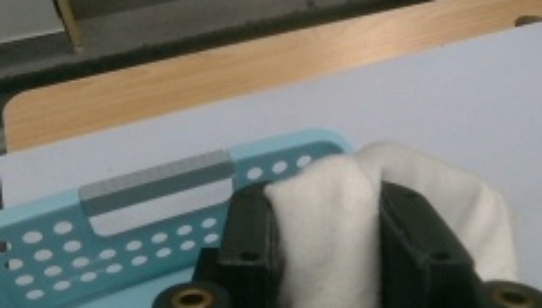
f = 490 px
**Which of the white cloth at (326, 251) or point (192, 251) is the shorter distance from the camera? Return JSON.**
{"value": "white cloth at (326, 251)"}

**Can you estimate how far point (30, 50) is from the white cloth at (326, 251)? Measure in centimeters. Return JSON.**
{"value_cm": 148.8}

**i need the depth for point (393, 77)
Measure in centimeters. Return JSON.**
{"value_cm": 44.4}

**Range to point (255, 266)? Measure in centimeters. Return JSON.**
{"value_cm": 7.6}

